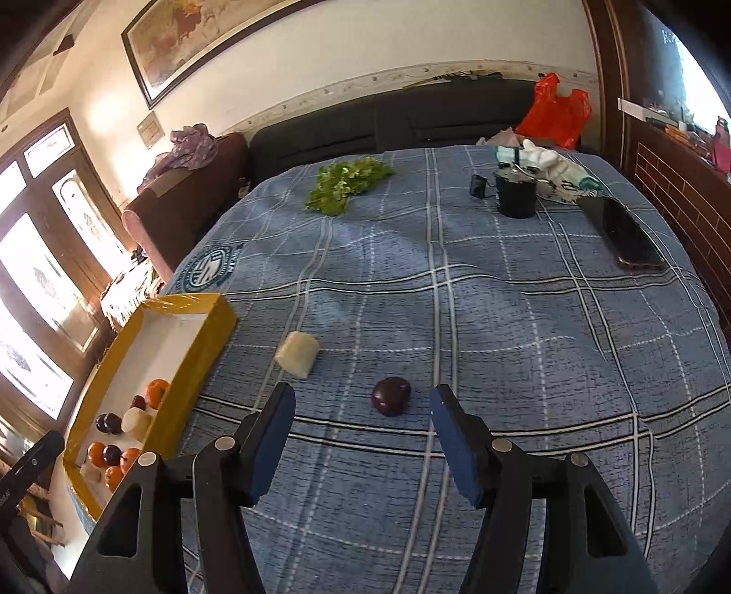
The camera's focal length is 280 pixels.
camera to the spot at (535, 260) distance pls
0.250 m
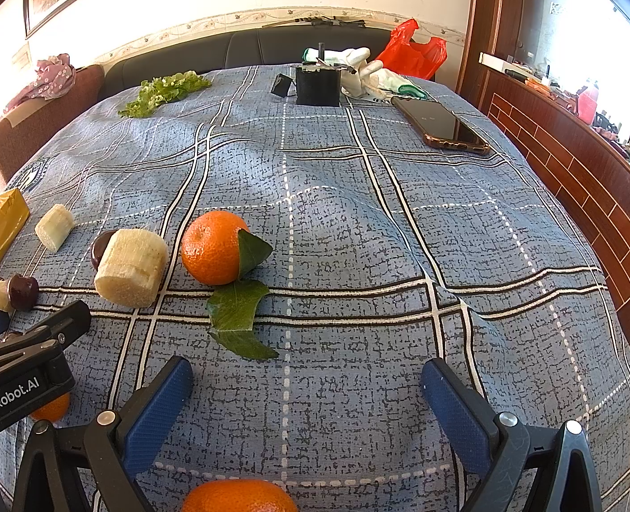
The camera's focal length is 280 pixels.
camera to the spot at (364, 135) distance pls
0.252 m
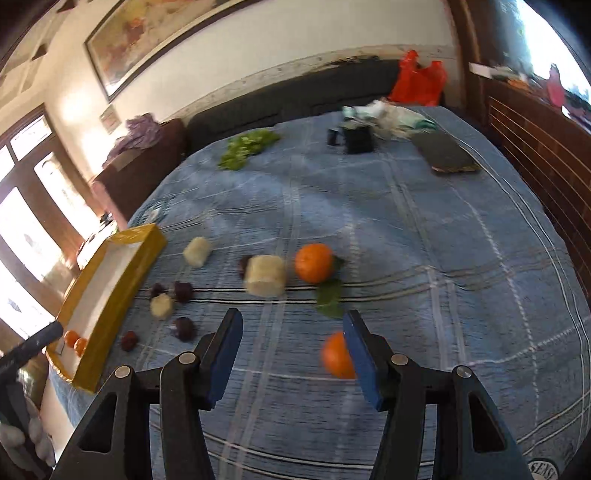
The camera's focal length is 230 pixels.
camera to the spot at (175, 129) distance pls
1.584 m
